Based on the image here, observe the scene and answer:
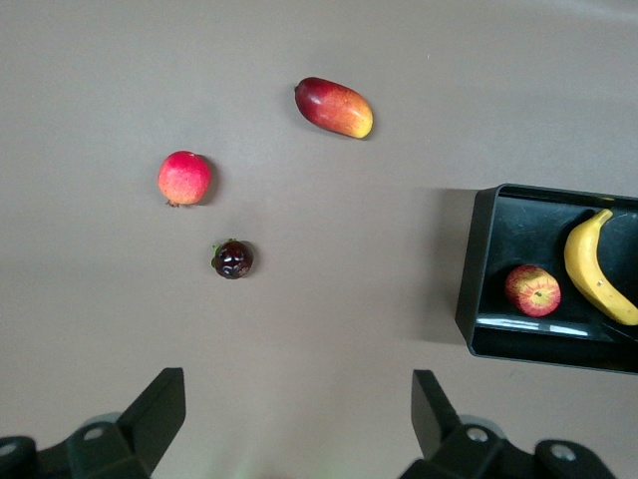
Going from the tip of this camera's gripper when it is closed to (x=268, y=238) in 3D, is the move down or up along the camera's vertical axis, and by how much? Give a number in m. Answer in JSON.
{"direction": "up", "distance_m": 0.072}

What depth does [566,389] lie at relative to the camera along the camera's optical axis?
2.130 feet

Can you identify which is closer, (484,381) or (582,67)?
(582,67)

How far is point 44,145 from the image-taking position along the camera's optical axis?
62.3 cm

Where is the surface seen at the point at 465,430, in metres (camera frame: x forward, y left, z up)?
(0.108, -0.040, -0.053)

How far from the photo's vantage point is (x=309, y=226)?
62.3cm

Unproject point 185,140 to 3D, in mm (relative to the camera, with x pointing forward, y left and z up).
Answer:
(611, 216, 164)

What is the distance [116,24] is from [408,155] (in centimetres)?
49.3

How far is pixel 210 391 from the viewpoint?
678 mm

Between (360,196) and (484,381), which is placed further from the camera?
(484,381)

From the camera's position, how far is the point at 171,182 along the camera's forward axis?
0.559 m

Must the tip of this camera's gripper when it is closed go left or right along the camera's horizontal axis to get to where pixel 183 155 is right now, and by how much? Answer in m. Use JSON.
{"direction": "left", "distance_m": 0.193}

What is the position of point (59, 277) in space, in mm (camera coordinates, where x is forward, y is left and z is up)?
(658, 452, -59)

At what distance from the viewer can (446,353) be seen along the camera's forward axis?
0.648 metres

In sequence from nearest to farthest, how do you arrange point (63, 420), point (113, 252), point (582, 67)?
1. point (582, 67)
2. point (113, 252)
3. point (63, 420)

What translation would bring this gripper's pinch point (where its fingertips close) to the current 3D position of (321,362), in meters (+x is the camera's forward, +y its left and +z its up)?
(0.495, -0.009, -0.141)

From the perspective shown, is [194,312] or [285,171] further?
[194,312]

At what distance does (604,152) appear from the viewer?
1.922ft

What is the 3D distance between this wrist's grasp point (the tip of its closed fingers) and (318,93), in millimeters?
461

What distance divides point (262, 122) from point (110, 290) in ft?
1.267

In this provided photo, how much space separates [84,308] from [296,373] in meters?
0.385

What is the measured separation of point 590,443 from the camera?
66.0 cm

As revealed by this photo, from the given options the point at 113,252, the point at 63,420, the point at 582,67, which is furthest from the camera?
the point at 63,420

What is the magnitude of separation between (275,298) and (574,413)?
0.547m

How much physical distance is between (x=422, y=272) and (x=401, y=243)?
0.059 meters

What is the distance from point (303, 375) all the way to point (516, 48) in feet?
2.020

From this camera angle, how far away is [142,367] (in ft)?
2.222
